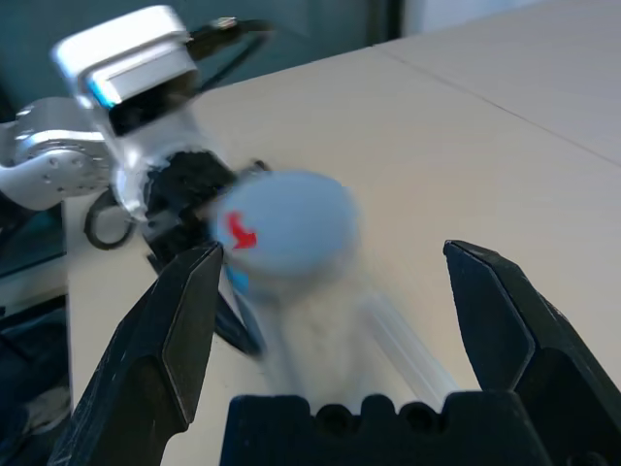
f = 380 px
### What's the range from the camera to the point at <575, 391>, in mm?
Approximately 70 mm.

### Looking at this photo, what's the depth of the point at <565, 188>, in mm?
376 mm from the camera.

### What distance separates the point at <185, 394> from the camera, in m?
It's about 0.09 m away.

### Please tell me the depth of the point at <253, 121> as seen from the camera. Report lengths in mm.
Approximately 570 mm.

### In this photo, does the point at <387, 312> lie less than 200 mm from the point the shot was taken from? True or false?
False

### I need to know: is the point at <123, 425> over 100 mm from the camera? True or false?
False

